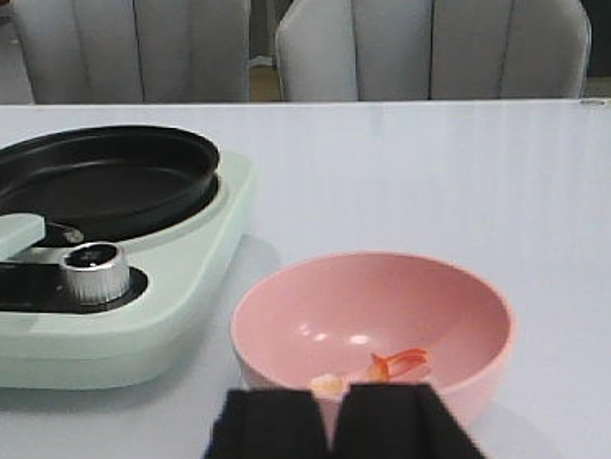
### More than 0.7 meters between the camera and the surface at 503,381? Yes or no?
No.

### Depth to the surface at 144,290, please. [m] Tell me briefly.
It's 0.41 meters away.

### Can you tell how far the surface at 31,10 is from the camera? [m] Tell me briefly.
It's 1.64 meters away.

